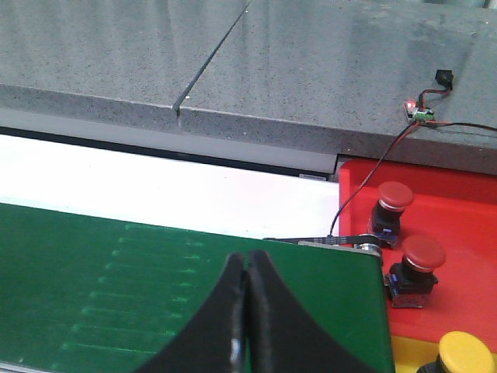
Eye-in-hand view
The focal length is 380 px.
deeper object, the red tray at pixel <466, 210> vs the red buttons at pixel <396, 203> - the red tray
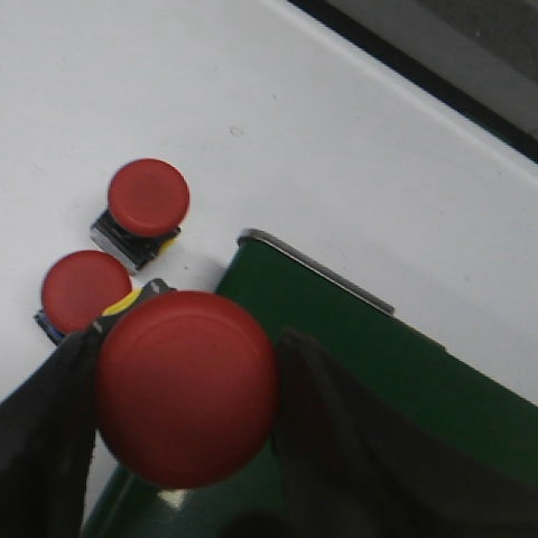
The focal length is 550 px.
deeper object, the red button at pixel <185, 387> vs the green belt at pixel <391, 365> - the green belt
